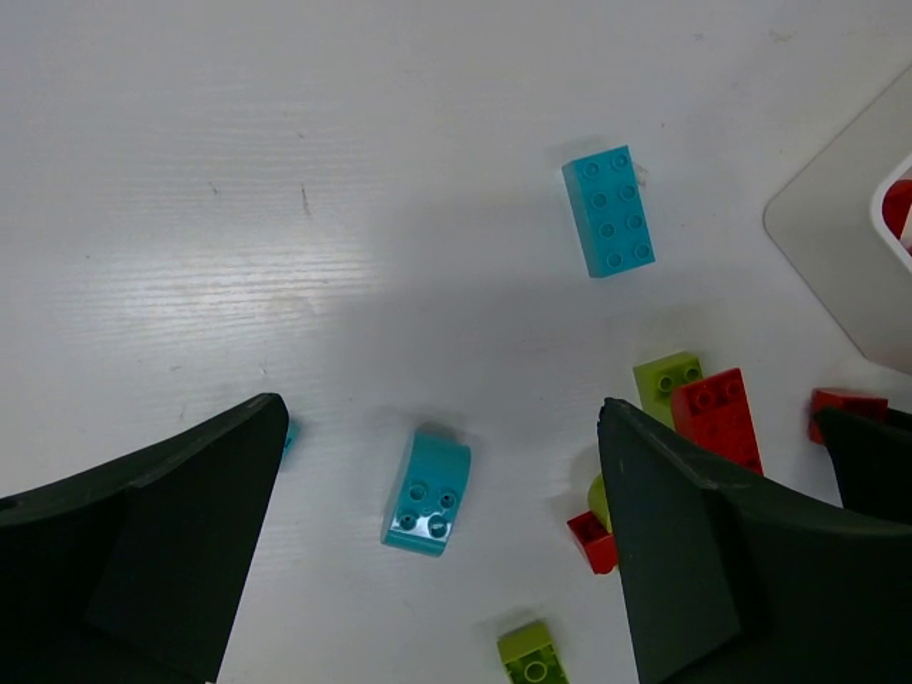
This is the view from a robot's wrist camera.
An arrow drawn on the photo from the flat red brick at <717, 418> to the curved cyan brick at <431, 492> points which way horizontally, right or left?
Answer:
left
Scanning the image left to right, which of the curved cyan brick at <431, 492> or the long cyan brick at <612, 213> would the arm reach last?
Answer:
the long cyan brick
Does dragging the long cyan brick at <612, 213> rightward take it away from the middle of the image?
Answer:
yes
